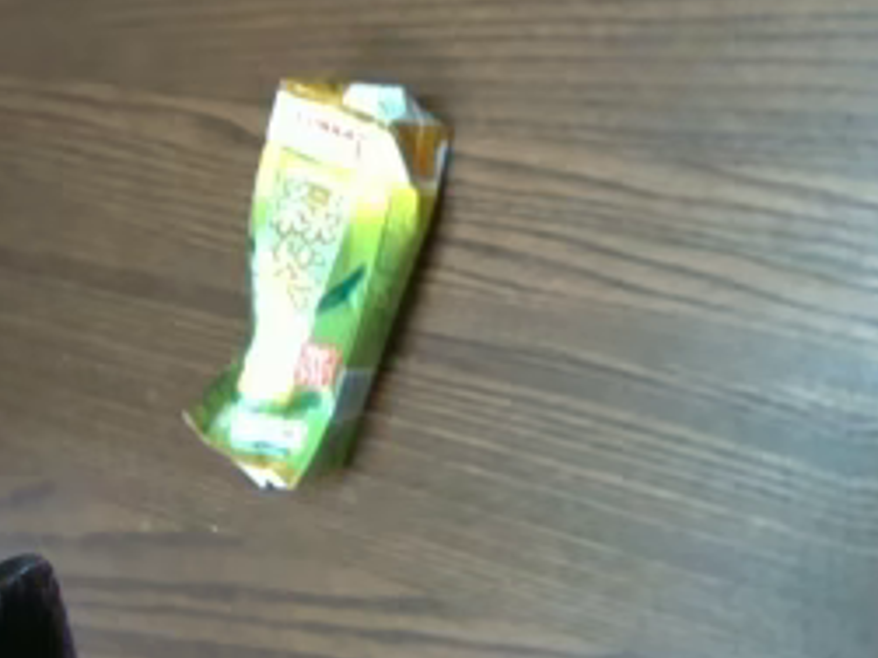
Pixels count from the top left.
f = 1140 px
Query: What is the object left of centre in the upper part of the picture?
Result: A crushed carton or packet
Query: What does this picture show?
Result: A crumpled green and yellow drink carton or packet lies on a dark wood-grain surface, with a bit of something black at the lower left edge.
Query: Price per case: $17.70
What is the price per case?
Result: The price per case is $17.70.
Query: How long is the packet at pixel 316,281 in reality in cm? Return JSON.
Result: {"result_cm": 14.1}
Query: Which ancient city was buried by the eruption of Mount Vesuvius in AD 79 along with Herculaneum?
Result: Pompeii
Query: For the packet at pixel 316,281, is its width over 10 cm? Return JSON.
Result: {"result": false}
